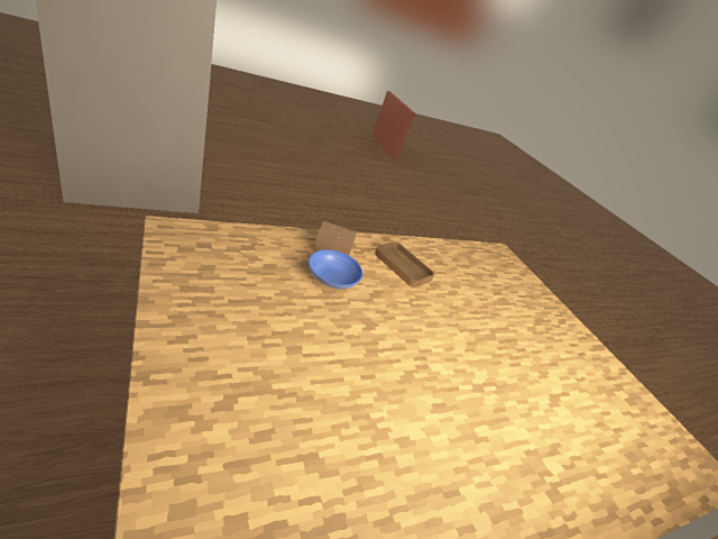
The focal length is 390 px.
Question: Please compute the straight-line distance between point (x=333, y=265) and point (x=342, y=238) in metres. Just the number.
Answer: 0.069

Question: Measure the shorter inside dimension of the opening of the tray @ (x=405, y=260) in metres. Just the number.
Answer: 0.083

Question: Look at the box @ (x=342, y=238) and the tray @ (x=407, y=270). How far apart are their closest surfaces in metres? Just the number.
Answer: 0.075

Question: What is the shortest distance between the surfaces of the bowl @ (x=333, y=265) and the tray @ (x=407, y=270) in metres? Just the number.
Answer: 0.117

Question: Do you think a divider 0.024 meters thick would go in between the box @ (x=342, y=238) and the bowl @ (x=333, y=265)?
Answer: no

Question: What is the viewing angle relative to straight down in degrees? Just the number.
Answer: 56

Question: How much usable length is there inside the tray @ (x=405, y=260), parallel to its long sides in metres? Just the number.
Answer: 0.147

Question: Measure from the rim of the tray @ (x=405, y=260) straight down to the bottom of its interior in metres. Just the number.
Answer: 0.016

